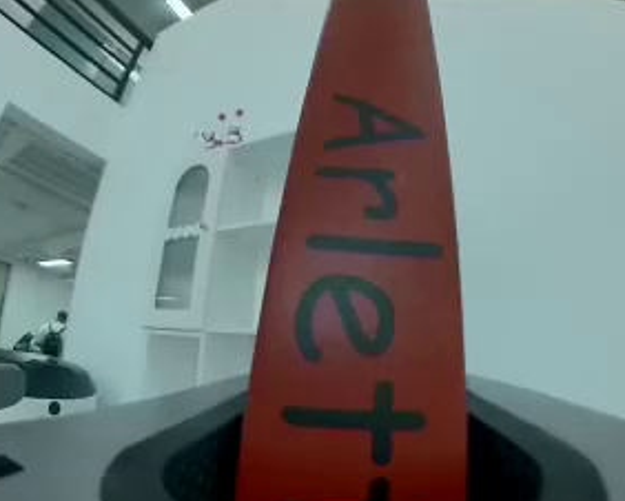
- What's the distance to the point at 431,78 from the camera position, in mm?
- 97 mm, roughly.
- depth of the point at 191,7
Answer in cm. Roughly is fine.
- Around 359 cm.
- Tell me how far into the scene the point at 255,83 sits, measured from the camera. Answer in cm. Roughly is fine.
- Close to 169 cm.
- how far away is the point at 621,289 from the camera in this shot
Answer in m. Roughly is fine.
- The point at 621,289 sits about 0.73 m away.
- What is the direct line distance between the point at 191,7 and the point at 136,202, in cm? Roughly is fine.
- Roughly 336 cm.
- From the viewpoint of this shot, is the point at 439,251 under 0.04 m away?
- No.
